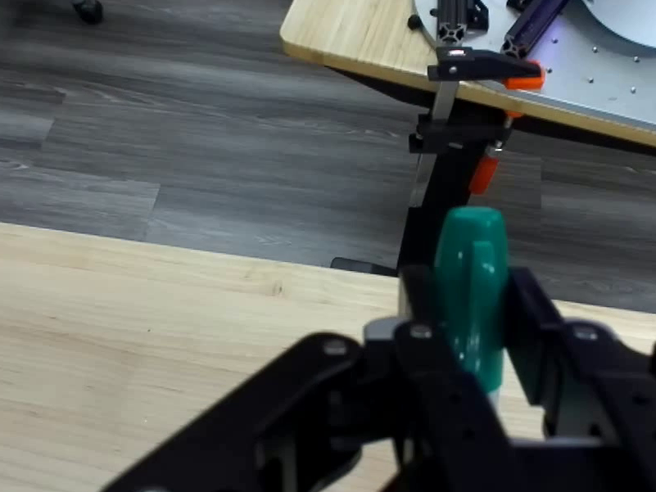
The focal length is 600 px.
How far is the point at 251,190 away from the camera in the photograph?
4.727 ft

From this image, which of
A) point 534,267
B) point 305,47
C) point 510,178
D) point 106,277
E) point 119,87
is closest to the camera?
point 106,277

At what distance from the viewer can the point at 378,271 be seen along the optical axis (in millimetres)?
1253

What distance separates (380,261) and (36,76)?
3.339ft

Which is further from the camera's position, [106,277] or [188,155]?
[188,155]

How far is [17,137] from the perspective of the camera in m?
1.514

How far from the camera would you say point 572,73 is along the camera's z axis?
56.0 cm

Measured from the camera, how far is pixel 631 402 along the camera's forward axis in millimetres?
95

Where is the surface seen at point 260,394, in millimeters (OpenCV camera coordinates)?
(-12, 26, 106)

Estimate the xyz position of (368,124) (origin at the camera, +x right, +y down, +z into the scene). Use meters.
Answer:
(0.102, -0.307, 1.516)

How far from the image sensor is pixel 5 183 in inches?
57.37

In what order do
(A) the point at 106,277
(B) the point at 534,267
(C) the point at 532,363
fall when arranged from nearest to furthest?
1. (C) the point at 532,363
2. (A) the point at 106,277
3. (B) the point at 534,267

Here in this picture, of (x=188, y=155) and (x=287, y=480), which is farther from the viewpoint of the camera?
(x=188, y=155)

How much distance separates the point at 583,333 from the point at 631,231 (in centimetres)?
142.9

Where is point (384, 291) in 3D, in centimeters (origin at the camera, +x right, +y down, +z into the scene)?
(3.6, 2.9, 37.9)

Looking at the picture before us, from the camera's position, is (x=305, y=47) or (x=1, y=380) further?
(x=305, y=47)

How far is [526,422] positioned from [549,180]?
1.219 metres

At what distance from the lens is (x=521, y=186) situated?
144.7 cm

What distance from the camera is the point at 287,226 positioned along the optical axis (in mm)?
1397

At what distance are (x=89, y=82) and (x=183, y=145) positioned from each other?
321mm

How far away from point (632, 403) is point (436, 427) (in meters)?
0.033

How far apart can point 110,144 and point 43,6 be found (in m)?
0.515

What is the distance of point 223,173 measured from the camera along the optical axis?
1462 mm
